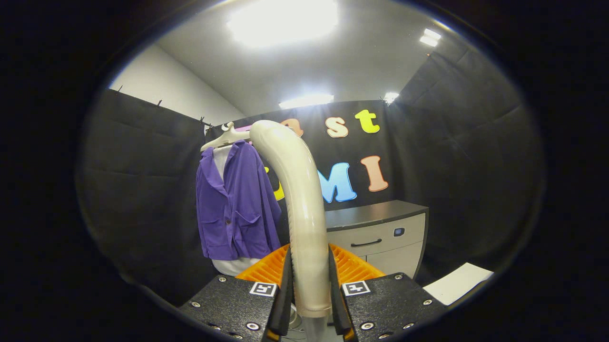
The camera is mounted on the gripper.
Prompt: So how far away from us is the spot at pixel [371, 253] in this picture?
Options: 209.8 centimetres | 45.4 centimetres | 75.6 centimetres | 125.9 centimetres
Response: 45.4 centimetres

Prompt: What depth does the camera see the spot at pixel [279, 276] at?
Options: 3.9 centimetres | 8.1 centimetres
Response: 8.1 centimetres

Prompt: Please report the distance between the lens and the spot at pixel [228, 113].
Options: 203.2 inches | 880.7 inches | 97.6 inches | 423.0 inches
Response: 97.6 inches

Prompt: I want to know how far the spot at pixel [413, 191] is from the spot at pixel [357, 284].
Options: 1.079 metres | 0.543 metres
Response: 1.079 metres

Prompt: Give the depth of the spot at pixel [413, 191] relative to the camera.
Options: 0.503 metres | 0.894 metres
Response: 0.894 metres

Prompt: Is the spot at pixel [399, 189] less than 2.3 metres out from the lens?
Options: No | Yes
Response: Yes

